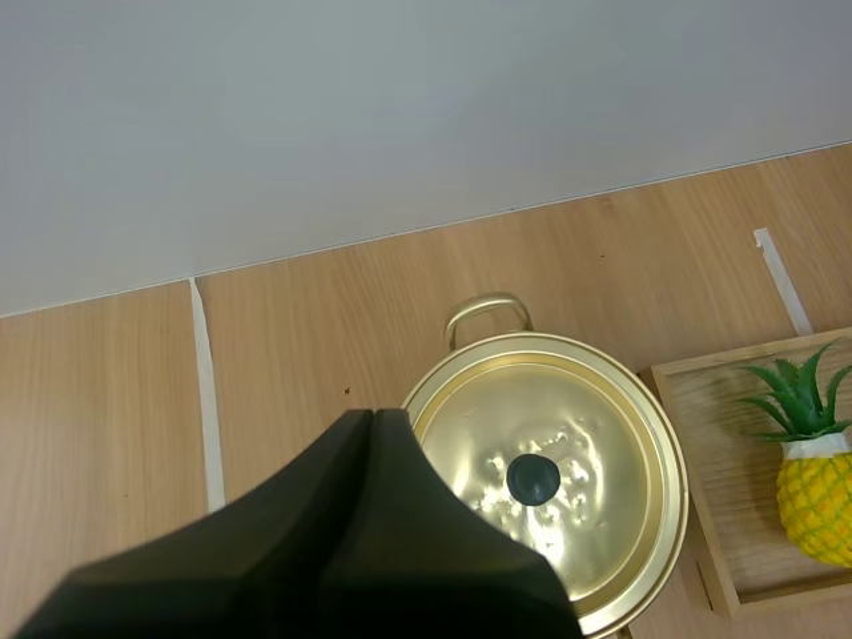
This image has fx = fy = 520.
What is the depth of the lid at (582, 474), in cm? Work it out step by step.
Physical size ≈ 16.6 cm
Opposite edges: (463, 347), (671, 569)
Apparent size = √((671 − 463)² + (569 − 347)²) = 304 px
Distance from the camera = focal length × physical size ÷ apparent size = 520 × 16.6 ÷ 304 = 28.4 cm
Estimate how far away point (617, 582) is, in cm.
27.9
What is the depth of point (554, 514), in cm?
28.4
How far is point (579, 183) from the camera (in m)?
0.404
